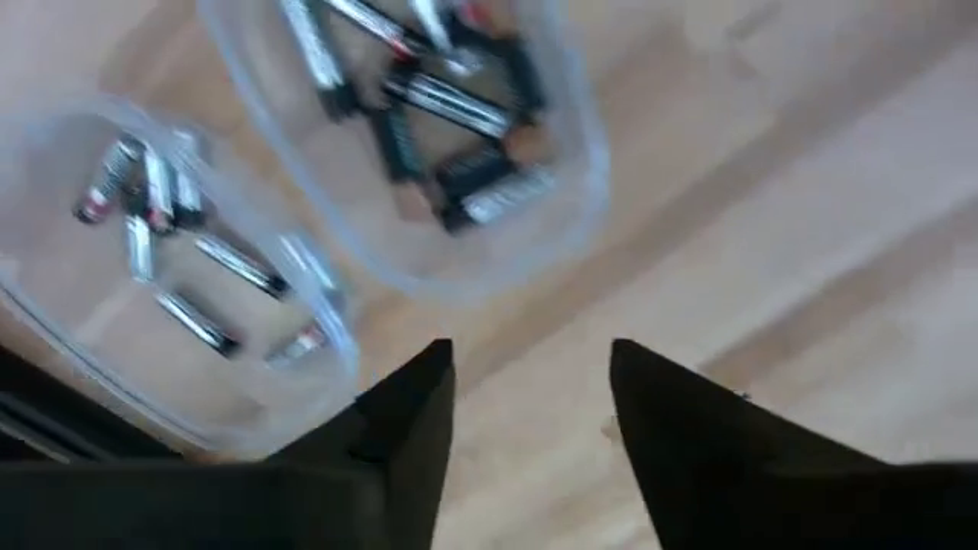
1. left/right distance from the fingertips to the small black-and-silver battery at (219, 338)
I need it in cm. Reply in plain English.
Laterally, the small black-and-silver battery at (219, 338) lies away from the gripper tips by 15 cm left.
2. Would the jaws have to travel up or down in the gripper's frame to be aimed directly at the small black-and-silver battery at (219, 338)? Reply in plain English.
In the end effector's frame, pointing straight at the small black-and-silver battery at (219, 338) requires the gripper to move down.
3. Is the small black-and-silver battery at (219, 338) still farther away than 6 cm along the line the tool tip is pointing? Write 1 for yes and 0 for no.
1
